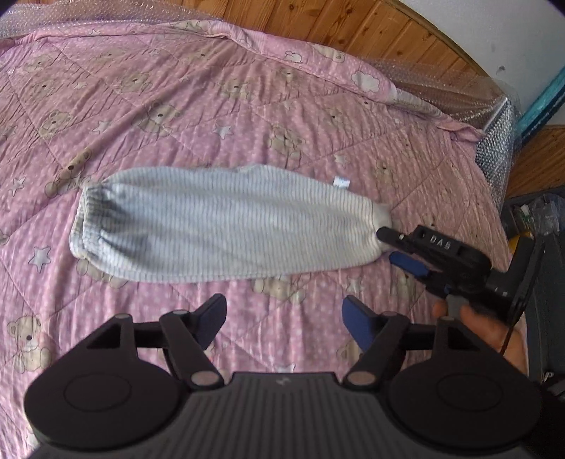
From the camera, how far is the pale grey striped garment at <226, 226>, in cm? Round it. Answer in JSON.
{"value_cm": 26}

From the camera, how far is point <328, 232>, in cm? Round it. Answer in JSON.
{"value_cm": 30}

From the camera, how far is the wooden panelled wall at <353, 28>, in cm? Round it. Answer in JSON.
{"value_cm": 41}

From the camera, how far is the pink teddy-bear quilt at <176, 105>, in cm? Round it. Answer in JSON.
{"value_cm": 30}

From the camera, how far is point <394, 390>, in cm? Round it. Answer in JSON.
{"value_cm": 5}

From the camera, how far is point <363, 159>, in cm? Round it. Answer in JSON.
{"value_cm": 39}

